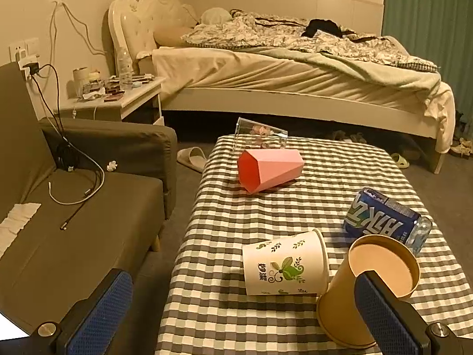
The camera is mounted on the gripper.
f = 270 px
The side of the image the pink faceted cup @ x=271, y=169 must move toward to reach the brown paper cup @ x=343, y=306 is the right.
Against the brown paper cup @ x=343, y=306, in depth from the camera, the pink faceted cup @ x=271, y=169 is farther.
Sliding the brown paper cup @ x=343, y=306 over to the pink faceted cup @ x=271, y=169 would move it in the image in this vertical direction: up.
